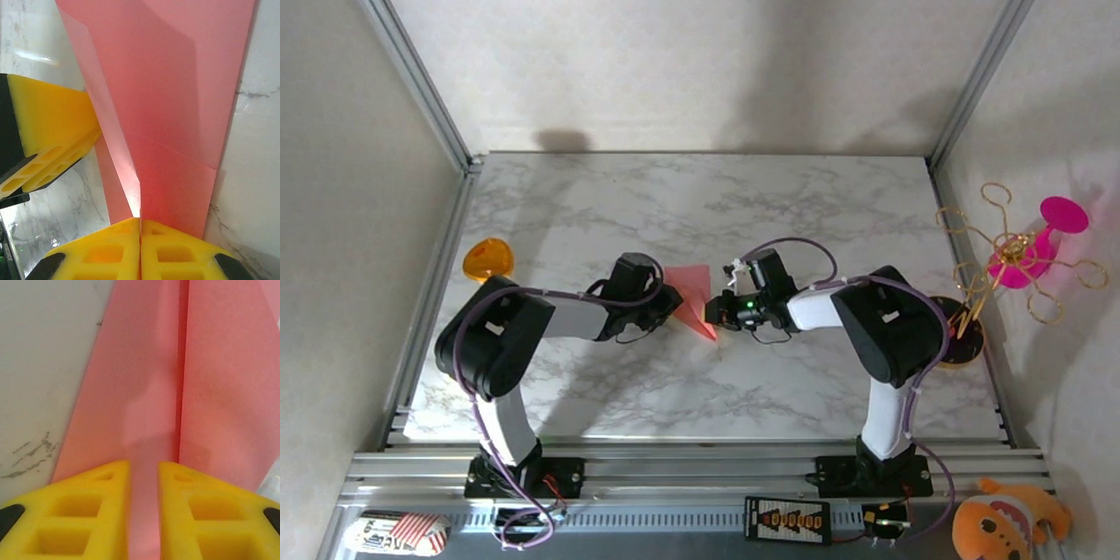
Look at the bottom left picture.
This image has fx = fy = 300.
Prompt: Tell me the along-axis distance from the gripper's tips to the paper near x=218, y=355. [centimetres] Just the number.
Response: 2.5

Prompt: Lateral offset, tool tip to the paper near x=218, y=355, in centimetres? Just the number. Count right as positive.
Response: 2.5

